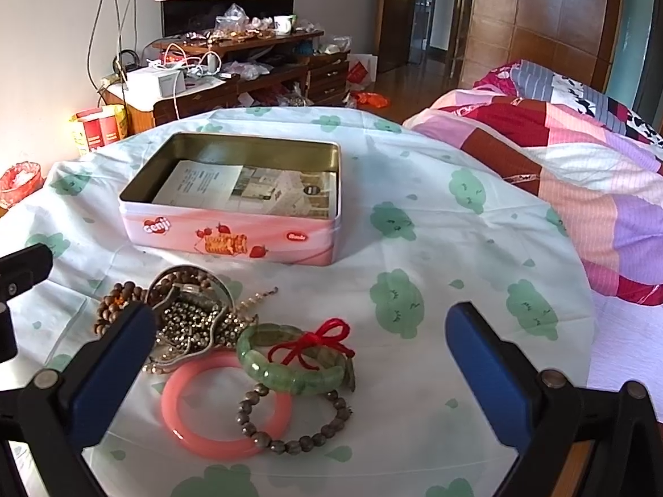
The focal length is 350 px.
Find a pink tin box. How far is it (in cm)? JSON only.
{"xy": [278, 239], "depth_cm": 27.8}
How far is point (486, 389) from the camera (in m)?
0.073
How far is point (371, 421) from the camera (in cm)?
17.2
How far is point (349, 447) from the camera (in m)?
0.157
